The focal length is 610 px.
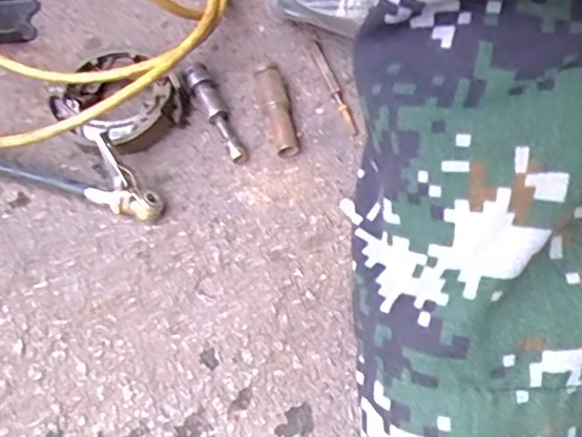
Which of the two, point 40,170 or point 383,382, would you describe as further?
point 40,170

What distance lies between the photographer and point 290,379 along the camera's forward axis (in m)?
0.402

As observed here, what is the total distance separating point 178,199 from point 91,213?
0.211 feet

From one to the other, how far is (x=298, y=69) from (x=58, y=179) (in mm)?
212

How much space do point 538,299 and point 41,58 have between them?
0.470 meters

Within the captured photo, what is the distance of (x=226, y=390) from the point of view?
40.0 cm

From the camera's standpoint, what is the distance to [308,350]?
1.346 feet

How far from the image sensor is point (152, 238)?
0.449m

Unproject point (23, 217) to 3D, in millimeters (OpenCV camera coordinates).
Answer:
(-200, 0, 457)

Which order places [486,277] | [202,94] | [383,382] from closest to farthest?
1. [486,277]
2. [383,382]
3. [202,94]

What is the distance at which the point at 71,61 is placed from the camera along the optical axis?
528 millimetres

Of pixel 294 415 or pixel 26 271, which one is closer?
pixel 294 415

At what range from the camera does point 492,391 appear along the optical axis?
19.2 cm

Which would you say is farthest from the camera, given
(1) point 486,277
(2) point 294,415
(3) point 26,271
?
(3) point 26,271

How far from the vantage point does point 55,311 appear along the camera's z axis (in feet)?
1.396

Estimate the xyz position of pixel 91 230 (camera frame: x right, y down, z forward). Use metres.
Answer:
(-0.147, 0.009, 0.452)

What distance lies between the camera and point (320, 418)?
1.284 ft

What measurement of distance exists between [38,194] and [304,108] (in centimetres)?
21.6

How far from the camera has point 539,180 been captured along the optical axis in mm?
179

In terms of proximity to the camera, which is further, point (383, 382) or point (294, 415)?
point (294, 415)

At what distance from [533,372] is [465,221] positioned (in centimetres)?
5.2

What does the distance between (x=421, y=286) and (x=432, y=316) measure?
1.3 cm

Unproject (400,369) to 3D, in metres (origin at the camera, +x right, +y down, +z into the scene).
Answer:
(0.036, 0.050, 0.201)
